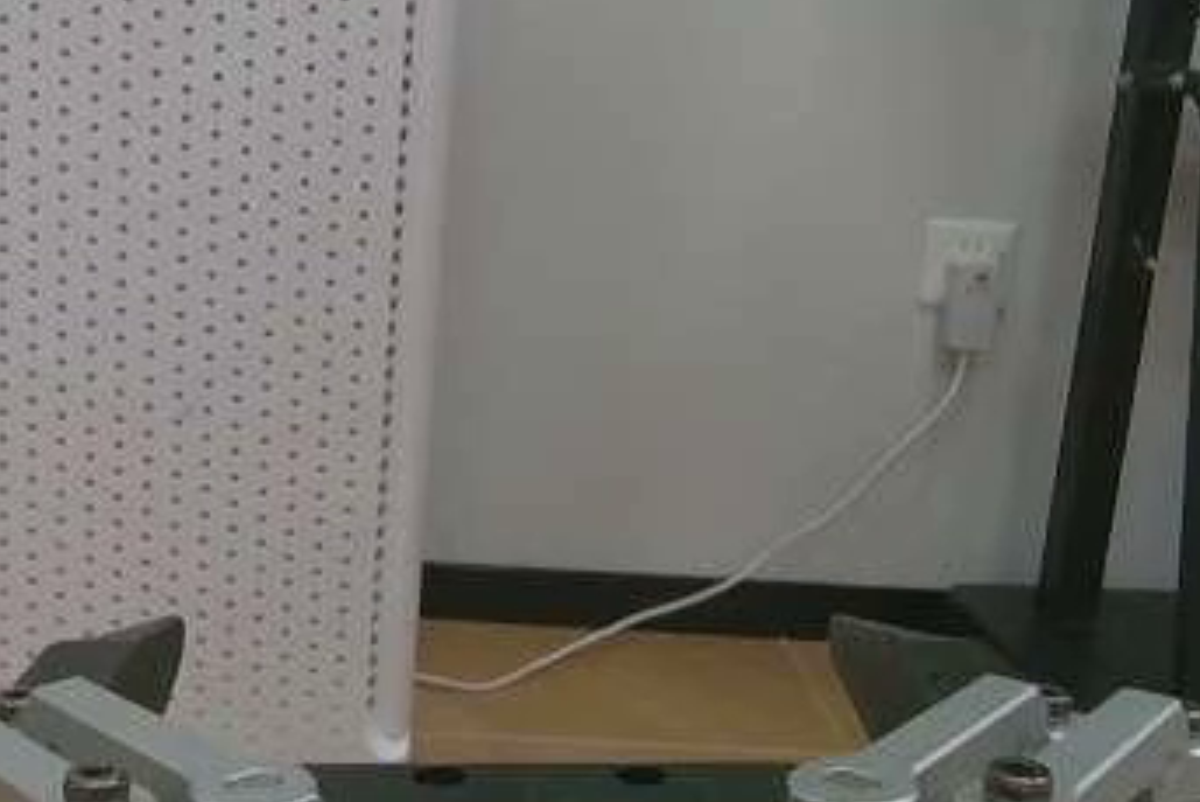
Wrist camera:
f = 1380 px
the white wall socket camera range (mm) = 1318
